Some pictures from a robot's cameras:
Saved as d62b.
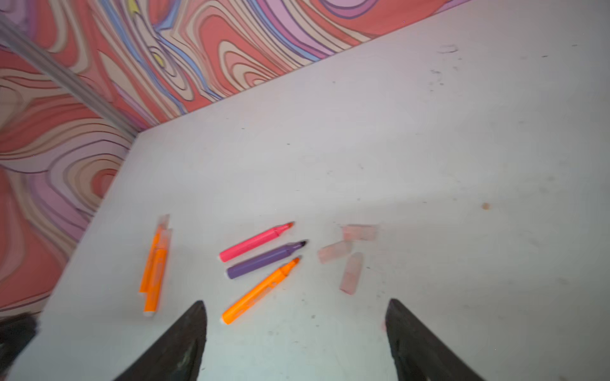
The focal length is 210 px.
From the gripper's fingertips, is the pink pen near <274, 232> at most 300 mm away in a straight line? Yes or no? Yes.
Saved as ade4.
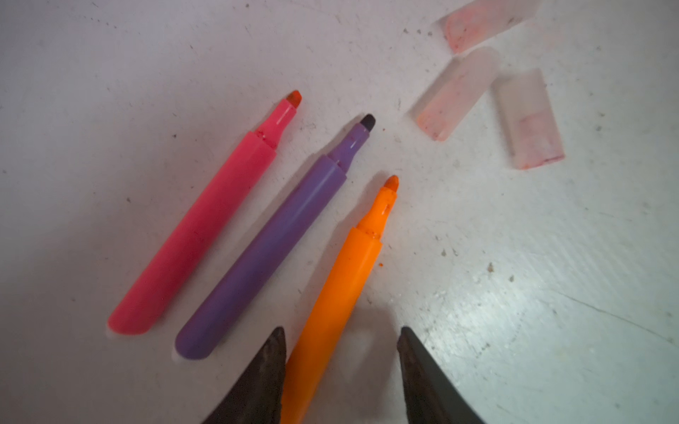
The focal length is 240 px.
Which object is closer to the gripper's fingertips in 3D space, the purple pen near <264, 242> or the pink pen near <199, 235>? purple pen
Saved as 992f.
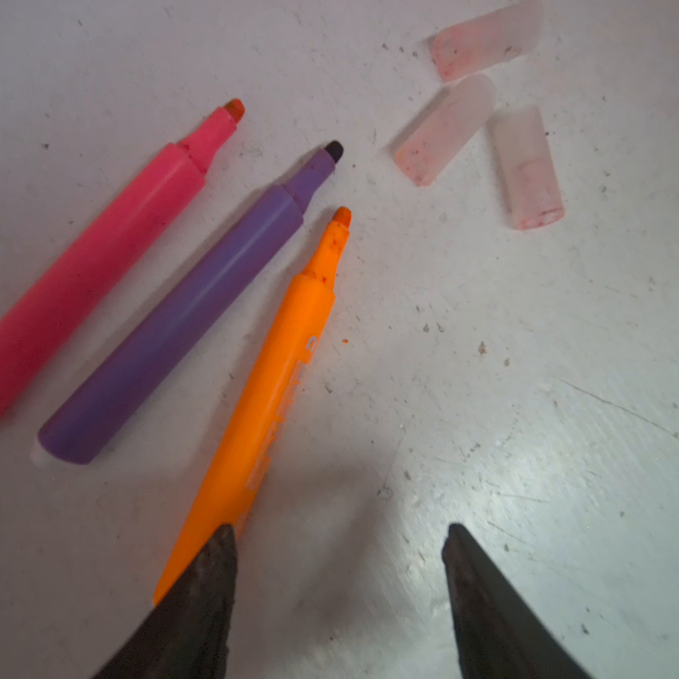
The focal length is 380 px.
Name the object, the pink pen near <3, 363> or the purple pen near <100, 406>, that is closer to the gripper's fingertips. purple pen
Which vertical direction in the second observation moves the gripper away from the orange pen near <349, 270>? down
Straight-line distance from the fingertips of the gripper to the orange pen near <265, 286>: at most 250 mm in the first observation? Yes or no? Yes.
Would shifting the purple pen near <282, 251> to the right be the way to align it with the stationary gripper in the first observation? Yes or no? Yes.
